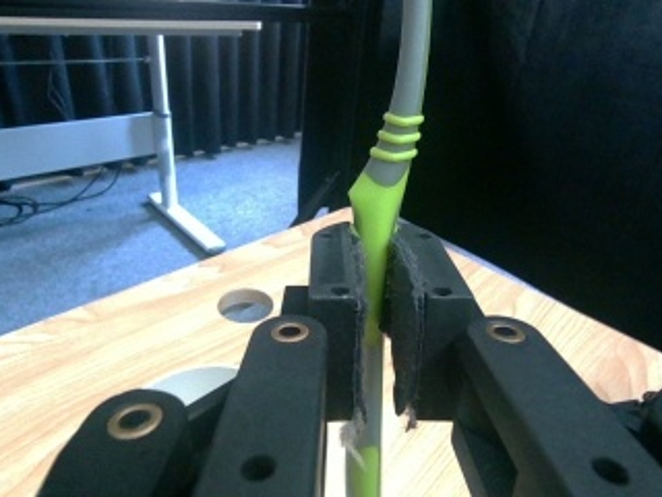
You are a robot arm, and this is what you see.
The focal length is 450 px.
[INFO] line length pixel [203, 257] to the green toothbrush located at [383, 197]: 60 inches.
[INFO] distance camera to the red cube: No red cube visible.
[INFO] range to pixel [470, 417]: 3 inches.
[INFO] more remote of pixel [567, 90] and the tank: Not in frame.
